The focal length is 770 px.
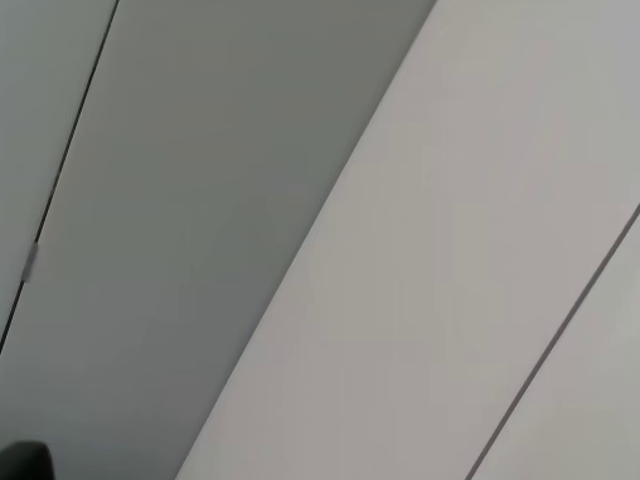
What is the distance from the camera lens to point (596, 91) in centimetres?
60.7

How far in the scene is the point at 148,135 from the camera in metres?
0.850

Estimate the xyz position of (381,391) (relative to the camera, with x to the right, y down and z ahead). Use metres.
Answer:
(0.056, 0.139, 0.701)

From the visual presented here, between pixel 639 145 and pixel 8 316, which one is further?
pixel 8 316

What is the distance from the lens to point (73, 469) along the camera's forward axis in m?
0.966

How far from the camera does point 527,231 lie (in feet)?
2.013

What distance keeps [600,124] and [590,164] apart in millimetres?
33

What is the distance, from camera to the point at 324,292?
0.865 meters

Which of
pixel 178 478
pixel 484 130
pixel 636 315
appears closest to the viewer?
pixel 636 315

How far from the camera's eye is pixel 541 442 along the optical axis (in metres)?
0.524

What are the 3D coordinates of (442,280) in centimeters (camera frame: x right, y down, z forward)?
(11.0, 3.6, 68.4)

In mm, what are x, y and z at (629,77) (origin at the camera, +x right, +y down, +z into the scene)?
(231, -121, 581)

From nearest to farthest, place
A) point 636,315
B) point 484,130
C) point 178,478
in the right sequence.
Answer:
1. point 636,315
2. point 484,130
3. point 178,478

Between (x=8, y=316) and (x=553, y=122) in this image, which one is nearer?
(x=553, y=122)

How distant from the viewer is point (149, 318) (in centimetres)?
93.0

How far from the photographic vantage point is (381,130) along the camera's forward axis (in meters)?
0.896

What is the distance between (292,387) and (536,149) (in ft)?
1.239

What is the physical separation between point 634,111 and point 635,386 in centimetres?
20.7

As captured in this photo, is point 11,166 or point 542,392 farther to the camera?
point 11,166

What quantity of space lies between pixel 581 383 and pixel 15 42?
616 millimetres

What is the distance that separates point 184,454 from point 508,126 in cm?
61.2

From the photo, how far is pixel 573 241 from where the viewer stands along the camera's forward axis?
1.858 feet

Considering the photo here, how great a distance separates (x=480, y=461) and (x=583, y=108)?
0.938ft
